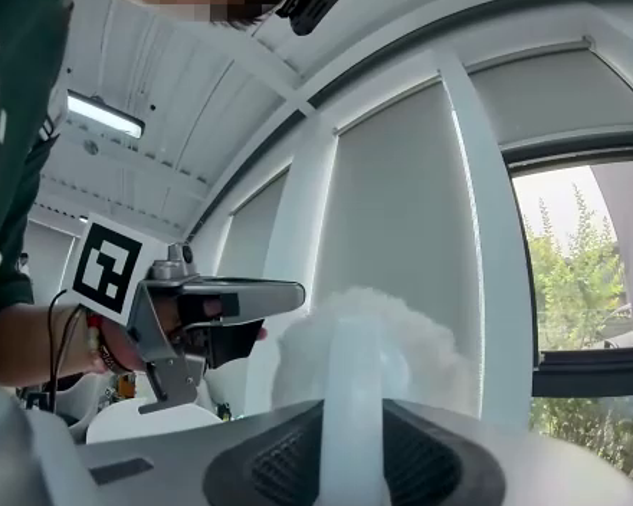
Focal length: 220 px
- does the camera sit more than 300cm from the surface at (200,178)
= No.
- The surface at (282,98) further away than the surface at (482,130)?
= Yes.
- Determine the distance from the surface at (505,354) to the surface at (246,216). Answer in centimetres. Digits only.
= 210
